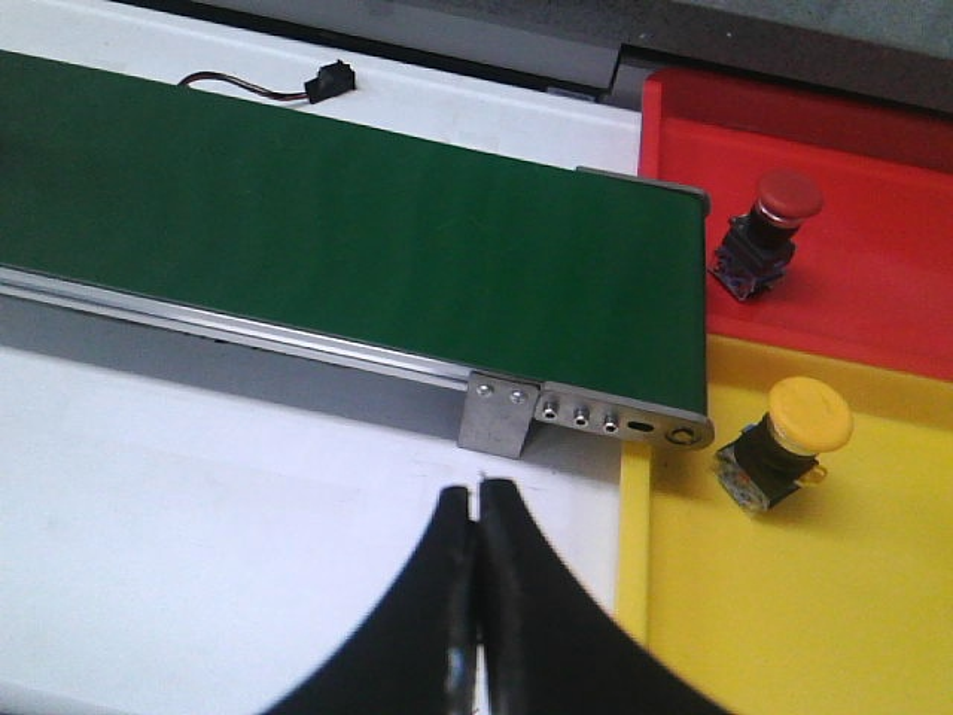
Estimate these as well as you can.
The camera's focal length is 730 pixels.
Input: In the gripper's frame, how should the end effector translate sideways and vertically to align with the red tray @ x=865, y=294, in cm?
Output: right: 25.0 centimeters, down: 6.9 centimeters
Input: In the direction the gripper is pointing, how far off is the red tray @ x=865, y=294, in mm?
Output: about 363 millimeters
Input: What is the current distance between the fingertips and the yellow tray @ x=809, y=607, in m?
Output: about 0.300 meters
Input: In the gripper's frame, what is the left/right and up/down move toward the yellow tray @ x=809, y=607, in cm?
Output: right: 15.6 centimeters, down: 17.2 centimeters
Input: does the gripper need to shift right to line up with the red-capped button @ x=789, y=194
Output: yes
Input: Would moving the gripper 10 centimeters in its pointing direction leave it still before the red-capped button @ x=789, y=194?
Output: yes
